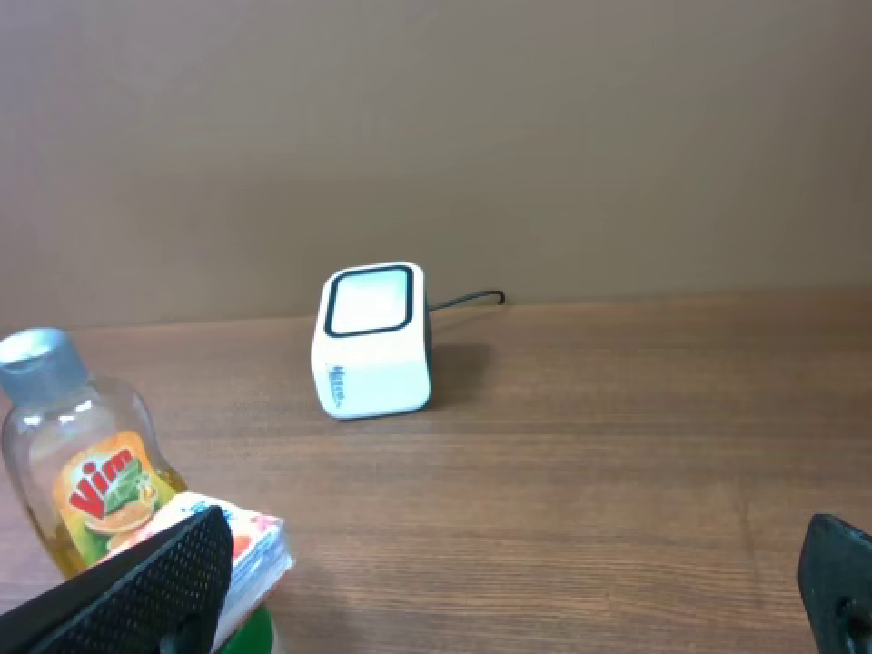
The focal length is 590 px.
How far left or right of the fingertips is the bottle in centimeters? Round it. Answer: left 20 centimetres
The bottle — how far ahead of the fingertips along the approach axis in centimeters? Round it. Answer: roughly 15 centimetres
